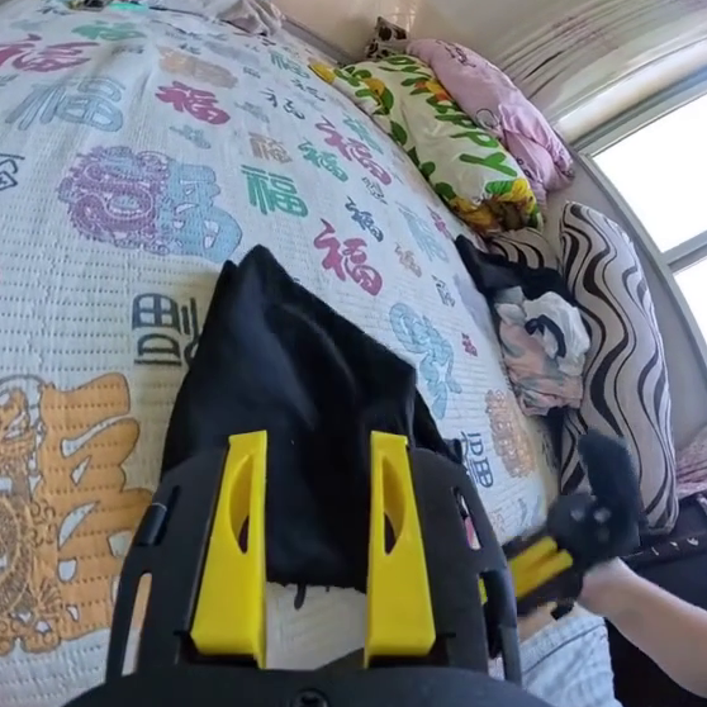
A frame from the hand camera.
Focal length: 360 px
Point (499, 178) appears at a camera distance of 130.4 cm.
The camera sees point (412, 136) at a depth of 140.6 cm.
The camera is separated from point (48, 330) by 24.0 cm.
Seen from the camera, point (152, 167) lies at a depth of 41.4 cm.
